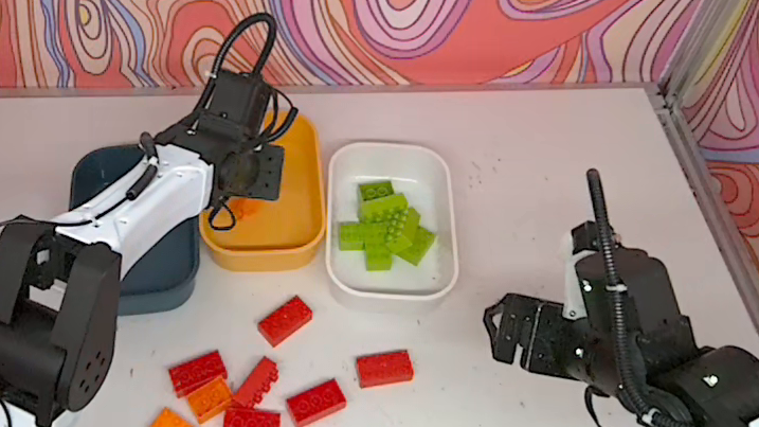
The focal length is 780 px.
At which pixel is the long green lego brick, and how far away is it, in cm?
(351, 236), 104.7 cm
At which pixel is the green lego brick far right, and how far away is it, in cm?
(417, 242), 101.8 cm
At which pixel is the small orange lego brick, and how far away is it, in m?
(204, 401), 0.899 m
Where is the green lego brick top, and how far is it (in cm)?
(393, 210), 106.3 cm
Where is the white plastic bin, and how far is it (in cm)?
(418, 168), 108.9 cm
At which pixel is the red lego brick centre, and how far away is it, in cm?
(324, 397), 89.9 cm
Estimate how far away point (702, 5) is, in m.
1.181
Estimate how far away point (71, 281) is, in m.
0.557
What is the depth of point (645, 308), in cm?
59.5
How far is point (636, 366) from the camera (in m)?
0.590
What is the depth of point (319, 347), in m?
0.969
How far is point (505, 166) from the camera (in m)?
1.151
